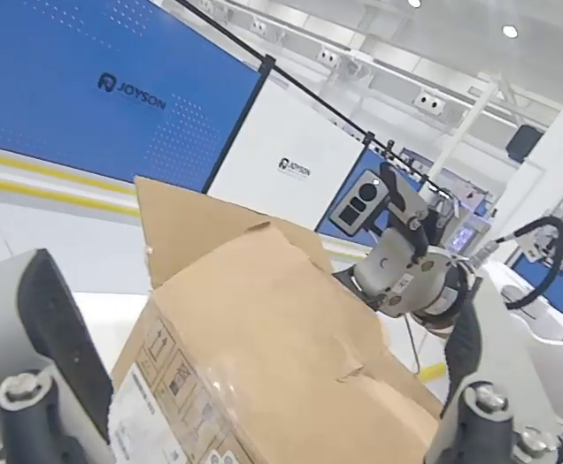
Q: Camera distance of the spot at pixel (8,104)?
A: 1.90 m
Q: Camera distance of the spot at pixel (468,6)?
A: 7.98 m
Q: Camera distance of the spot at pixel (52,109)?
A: 2.03 m
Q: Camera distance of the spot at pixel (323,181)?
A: 3.67 m
